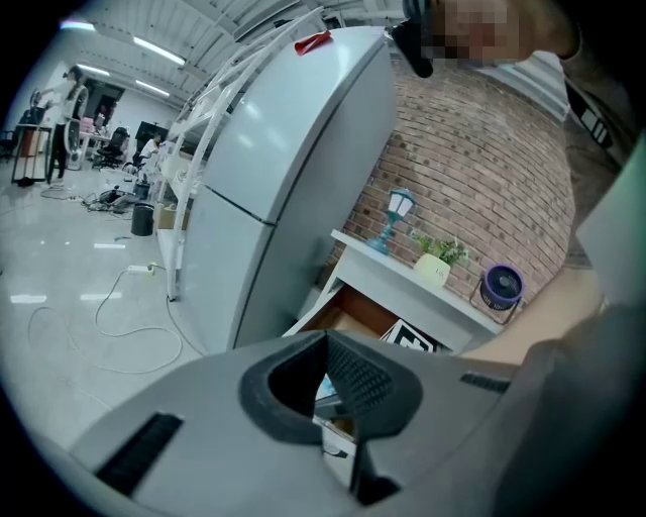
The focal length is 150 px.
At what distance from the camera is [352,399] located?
66 millimetres

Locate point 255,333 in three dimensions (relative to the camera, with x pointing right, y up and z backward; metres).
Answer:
(-0.294, -0.328, -0.588)

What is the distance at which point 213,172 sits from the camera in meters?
0.45

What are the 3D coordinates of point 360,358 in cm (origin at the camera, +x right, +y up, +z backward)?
(1.8, -5.0, -6.7)

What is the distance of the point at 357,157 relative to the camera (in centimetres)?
54.1

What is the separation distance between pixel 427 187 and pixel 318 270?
2.460 feet

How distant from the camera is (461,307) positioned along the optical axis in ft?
0.59

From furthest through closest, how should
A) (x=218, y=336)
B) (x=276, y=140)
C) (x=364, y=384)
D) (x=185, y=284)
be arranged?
(x=185, y=284) → (x=218, y=336) → (x=276, y=140) → (x=364, y=384)

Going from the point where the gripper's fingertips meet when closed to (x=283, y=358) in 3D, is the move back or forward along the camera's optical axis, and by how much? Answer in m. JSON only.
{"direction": "back", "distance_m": 0.047}

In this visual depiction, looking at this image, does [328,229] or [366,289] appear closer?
[366,289]

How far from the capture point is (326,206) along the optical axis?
1.805 ft

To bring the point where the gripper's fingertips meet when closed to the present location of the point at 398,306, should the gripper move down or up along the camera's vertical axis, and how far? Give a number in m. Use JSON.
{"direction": "down", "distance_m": 0.043}

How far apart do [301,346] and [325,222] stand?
0.57 m

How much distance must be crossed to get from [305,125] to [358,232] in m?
0.63

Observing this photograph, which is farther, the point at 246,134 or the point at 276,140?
the point at 246,134

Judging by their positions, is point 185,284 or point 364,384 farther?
point 185,284

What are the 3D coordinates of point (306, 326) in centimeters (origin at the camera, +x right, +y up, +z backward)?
(-3.6, -14.1, -29.5)

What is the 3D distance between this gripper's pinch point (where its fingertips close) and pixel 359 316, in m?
0.34

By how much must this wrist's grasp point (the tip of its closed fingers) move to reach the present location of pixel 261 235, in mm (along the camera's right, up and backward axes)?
(-160, 108, -246)

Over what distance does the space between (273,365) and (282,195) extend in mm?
355

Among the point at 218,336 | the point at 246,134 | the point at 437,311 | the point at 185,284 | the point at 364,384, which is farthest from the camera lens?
the point at 185,284

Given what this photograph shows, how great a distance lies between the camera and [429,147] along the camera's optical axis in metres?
0.65

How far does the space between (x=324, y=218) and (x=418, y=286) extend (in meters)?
0.43

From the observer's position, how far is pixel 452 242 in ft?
1.46

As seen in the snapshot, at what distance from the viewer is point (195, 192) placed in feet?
1.88

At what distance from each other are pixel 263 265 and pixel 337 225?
0.43 m

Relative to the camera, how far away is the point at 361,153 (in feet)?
1.81
